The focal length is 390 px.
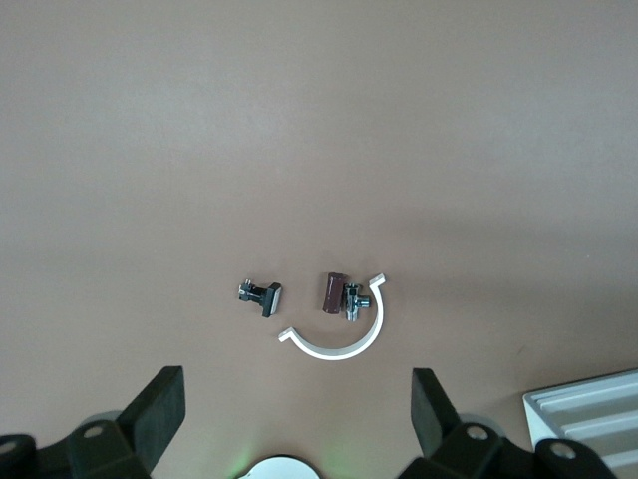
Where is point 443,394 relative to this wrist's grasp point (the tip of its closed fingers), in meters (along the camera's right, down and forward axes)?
(0.051, -0.012, -0.036)

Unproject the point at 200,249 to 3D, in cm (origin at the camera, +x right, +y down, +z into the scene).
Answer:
(-19.6, 1.0, 62.4)

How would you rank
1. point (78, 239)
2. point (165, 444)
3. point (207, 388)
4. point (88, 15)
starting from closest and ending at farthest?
point (165, 444) → point (88, 15) → point (78, 239) → point (207, 388)

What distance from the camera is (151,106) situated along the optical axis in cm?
57.9

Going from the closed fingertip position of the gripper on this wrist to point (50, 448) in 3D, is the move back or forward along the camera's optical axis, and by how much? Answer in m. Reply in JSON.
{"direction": "back", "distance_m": 0.059}

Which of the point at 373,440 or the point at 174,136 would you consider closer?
the point at 174,136

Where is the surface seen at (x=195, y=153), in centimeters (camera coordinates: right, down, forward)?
(-19.4, -13.9, 59.2)

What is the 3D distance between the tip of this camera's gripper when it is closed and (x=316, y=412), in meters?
0.565

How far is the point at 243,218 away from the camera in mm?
611

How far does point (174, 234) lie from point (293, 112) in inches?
10.56

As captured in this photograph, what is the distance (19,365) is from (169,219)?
39.1 centimetres

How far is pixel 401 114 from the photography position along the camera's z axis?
0.572 m

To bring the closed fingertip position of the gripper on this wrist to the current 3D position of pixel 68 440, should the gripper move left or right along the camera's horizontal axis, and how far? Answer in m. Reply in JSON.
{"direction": "left", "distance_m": 0.058}

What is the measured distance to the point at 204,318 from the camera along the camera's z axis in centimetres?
64.8

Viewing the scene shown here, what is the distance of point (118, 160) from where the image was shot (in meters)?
0.597

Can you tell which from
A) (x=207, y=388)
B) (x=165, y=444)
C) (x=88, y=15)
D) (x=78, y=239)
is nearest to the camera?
(x=165, y=444)

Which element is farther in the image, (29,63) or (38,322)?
(38,322)

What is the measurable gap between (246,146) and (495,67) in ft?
1.256

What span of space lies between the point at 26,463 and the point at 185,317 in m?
0.576

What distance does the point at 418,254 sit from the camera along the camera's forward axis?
2.017ft

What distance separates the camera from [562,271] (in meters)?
0.614

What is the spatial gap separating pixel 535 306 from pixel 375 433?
35.1 centimetres

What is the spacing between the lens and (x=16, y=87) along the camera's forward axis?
57.9 cm

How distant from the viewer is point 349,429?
2.242 feet

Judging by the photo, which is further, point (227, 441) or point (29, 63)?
point (227, 441)

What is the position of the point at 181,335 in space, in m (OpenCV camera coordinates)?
(-0.239, 0.156, 0.655)

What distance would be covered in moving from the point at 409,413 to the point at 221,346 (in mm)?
346
